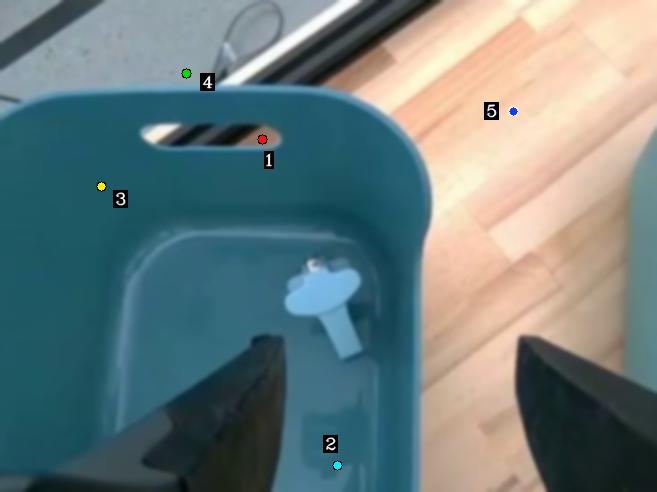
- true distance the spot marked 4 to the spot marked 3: 115.9 cm.
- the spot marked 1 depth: 34.0 cm.
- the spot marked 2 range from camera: 28.3 cm.
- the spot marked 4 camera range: 134.4 cm.
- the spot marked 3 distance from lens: 27.0 cm.
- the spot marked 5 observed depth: 32.6 cm.
